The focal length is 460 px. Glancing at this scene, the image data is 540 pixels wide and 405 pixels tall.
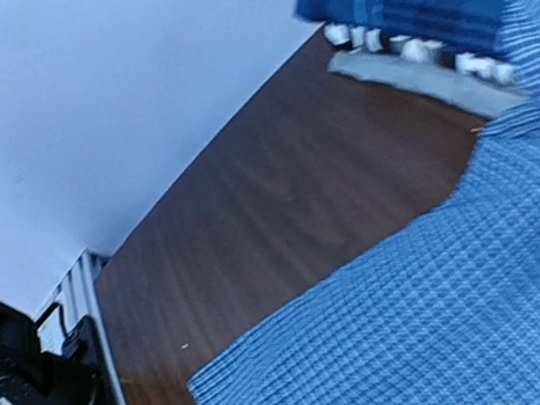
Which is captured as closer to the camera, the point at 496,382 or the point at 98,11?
the point at 496,382

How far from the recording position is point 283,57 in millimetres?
574

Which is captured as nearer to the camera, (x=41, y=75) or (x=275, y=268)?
(x=275, y=268)

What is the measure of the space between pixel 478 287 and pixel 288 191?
0.211 metres

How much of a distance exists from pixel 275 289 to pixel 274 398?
0.095 metres

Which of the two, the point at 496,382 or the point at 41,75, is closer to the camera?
the point at 496,382

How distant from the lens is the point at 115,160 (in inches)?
22.35

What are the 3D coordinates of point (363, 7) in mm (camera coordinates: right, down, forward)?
(70, -153, 333)

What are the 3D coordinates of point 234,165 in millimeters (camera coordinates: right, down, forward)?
(-38, -39, 494)

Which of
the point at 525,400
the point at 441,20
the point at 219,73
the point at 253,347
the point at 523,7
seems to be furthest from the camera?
the point at 219,73

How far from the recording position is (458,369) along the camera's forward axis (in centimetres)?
24.3

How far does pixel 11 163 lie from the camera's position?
1.685 feet

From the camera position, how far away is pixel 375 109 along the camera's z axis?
1.323ft

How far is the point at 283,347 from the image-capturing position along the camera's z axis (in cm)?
32.9

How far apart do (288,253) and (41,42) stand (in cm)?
35.8

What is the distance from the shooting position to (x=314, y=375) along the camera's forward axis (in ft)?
0.985

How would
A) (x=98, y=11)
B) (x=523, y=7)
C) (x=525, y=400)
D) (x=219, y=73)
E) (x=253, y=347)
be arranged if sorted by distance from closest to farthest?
1. (x=525, y=400)
2. (x=523, y=7)
3. (x=253, y=347)
4. (x=98, y=11)
5. (x=219, y=73)

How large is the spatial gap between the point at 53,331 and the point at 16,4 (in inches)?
16.59

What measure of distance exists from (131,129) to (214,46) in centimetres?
14.3

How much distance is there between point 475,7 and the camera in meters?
0.261

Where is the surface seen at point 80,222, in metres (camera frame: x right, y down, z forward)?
(-0.262, 0.028, 0.599)

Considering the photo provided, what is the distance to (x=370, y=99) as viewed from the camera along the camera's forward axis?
1.353 feet

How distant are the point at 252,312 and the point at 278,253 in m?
0.054
